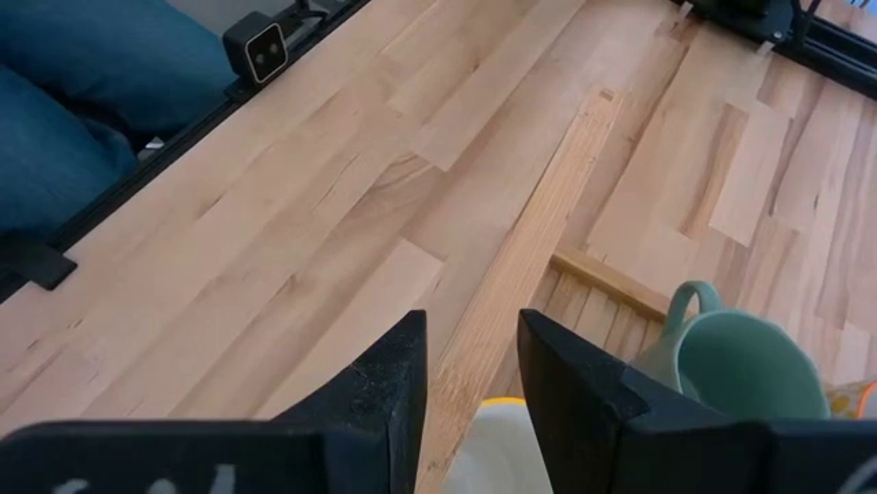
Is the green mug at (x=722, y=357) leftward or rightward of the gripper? Confirmed: right.
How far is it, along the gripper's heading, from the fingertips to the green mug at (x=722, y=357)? About 15.9cm, forward only.
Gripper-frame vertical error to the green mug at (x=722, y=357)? It's 11.7cm down.
